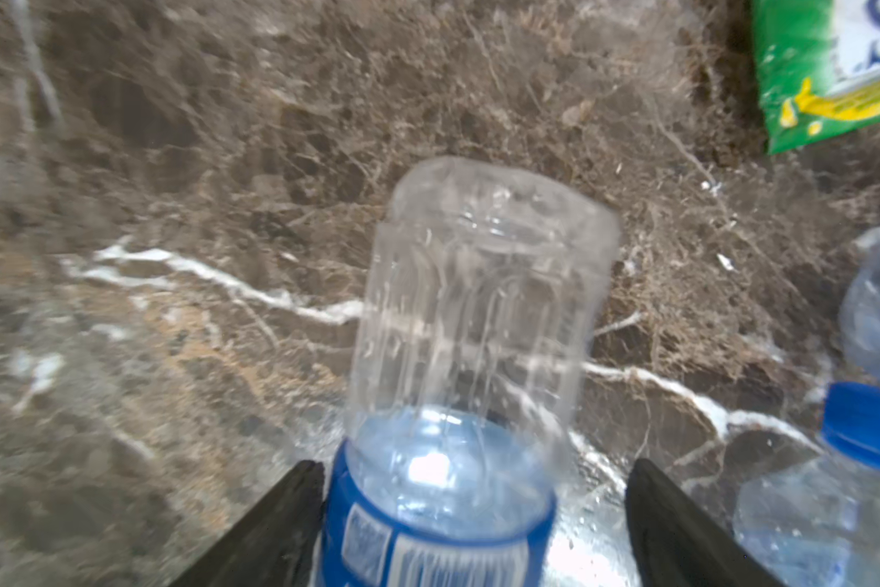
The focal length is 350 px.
If the camera had to face the packet at pixel (866, 48) squarely, which way would it rotate, right or left?
=> right
Is it true that the bottle at pixel (859, 523) is anywhere but the left half of the image?
=> yes
Should a hand pushing the packet at pixel (866, 48) toward the gripper rest on its right side, camera's view?
=> yes
To get the bottle at pixel (859, 523) centred in the shot as soon as possible, should the camera turn right or left?
=> right
